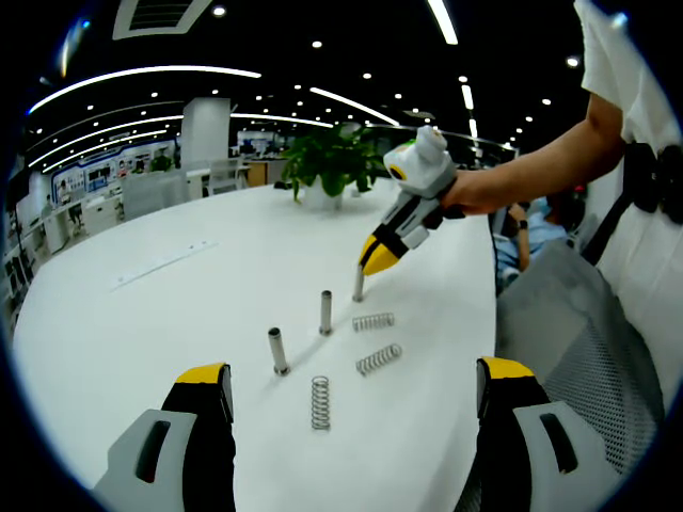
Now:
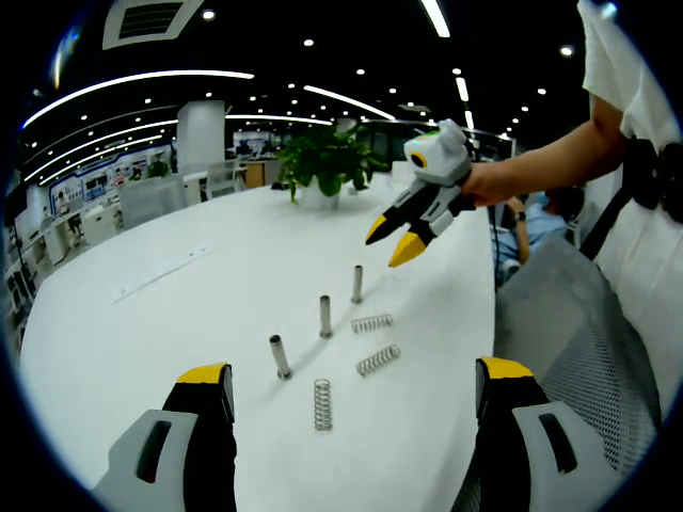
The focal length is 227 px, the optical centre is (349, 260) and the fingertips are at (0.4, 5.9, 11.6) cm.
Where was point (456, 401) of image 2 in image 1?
[457, 402]
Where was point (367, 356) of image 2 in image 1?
[368, 355]
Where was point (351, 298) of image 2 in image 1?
[353, 296]
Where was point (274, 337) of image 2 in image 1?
[273, 330]
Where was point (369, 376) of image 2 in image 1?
[369, 374]
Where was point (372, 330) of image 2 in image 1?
[373, 328]
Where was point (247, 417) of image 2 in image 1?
[245, 414]
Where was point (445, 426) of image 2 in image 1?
[445, 425]
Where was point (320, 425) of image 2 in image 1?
[317, 424]
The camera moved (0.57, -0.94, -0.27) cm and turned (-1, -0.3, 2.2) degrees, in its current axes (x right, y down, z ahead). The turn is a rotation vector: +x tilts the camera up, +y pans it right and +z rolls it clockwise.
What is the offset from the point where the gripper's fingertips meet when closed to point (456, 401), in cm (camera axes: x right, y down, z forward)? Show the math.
Match in image 1: (457, 402)
Lens distortion: too large to triangulate
Depth by eye ~ 18.6 cm
Right of the camera ~ 11.3 cm
Down from the camera ~ 15.0 cm
From the fingertips = (right, down, depth) - fingertips = (11.3, 15.0, 18.6) - (0.4, 5.9, 11.6) = (10.9, 9.1, 7.0) cm
Would the fingertips close on that exact spot? no
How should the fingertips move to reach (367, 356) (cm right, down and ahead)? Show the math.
Match in image 1: (368, 355)
Lens distortion: small
Without the rotation = (368, 355) rotated by (1, 0.3, -2.2) degrees = (373, 350)
Parallax in x = 373 - 367 = 6 px, too small to triangulate
Depth by eye ~ 24.8 cm
Right of the camera ~ 2.1 cm
Down from the camera ~ 11.3 cm
From the fingertips = (right, down, depth) - fingertips = (2.1, 11.3, 24.8) - (0.4, 5.9, 11.6) = (1.7, 5.4, 13.2) cm
Would the fingertips close on that exact spot? no
